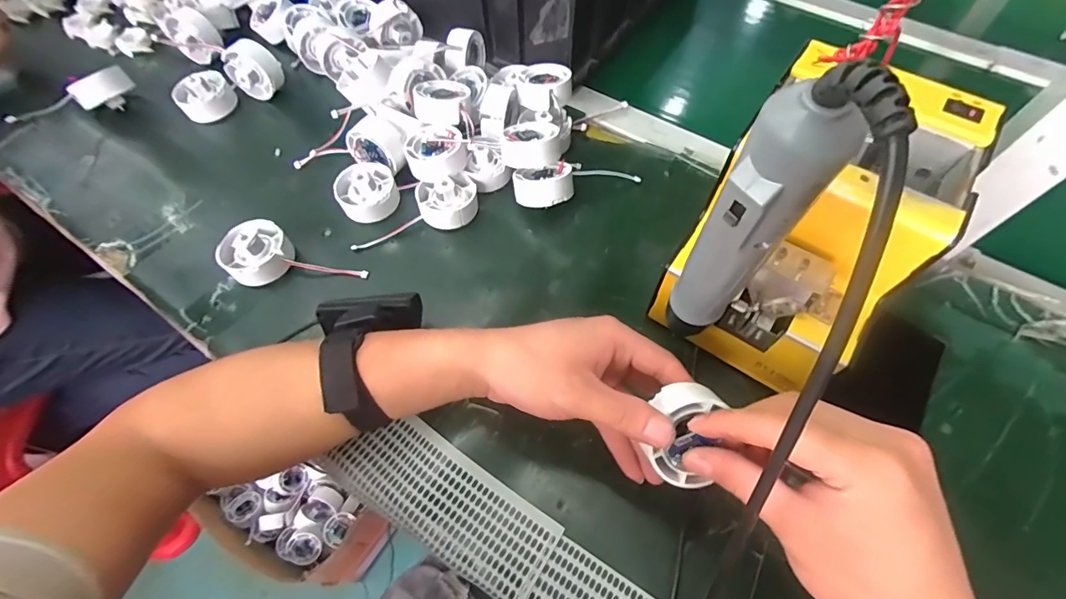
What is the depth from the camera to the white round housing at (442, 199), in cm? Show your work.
Edge pixels: (416, 200), (478, 200)
Real size across the view ≈ 5.8 cm
Apparent size = 478 − 416 = 62 px
Focal length ≈ 470 px
Distance = focal length × real size / apparent size = 470 × 5.8 / 62 = 44.0 cm
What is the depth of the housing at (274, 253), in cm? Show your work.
Edge pixels: (235, 280), (368, 271)
Real size across the view ≈ 11.5 cm
Apparent size = √((368 − 235)² + (280 − 271)²) = 133 px
Distance = focal length × real size / apparent size = 470 × 11.5 / 133 = 40.6 cm
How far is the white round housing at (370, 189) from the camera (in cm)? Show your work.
Edge pixels: (333, 193), (400, 193)
Real size across the view ≈ 6.3 cm
Apparent size = 400 − 333 = 67 px
Distance = focal length × real size / apparent size = 470 × 6.3 / 67 = 44.2 cm
